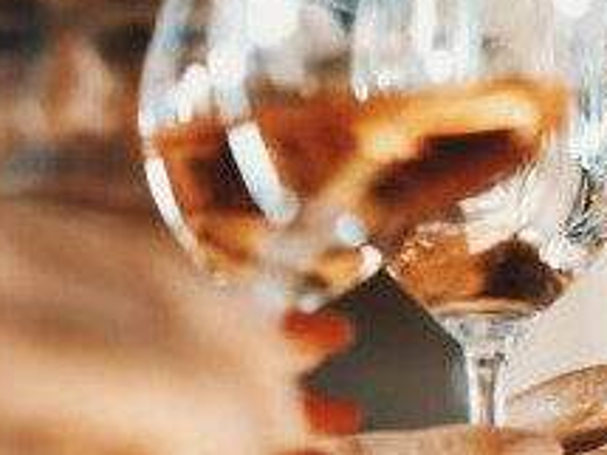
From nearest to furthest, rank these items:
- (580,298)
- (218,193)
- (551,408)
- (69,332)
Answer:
(69,332) < (218,193) < (551,408) < (580,298)

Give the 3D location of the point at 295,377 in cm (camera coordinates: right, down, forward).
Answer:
(0, 4, 40)

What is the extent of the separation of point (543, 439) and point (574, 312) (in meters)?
0.75

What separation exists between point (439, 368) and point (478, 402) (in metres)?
0.76

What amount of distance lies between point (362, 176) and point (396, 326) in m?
0.90

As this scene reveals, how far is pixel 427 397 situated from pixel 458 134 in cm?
87

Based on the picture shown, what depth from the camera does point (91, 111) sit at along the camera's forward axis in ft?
1.40

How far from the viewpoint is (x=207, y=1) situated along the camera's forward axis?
46 cm

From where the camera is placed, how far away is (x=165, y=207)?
1.50 feet

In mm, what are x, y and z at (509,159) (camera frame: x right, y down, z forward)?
(56, -18, 451)

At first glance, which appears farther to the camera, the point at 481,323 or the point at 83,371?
the point at 481,323

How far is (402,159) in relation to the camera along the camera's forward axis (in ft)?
1.44

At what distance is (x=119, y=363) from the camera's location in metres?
0.38

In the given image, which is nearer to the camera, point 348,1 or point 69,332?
point 69,332

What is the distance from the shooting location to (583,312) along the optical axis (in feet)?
3.91

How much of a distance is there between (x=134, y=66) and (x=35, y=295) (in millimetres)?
151

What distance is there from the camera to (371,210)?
44 cm

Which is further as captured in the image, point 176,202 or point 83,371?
point 176,202

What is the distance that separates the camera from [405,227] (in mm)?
464

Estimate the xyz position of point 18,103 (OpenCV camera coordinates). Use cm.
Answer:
(-7, -3, 43)

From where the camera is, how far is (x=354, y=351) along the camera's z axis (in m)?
1.35

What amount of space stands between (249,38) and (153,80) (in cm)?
3

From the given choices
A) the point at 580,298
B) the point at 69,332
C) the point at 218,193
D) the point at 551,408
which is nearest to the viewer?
the point at 69,332
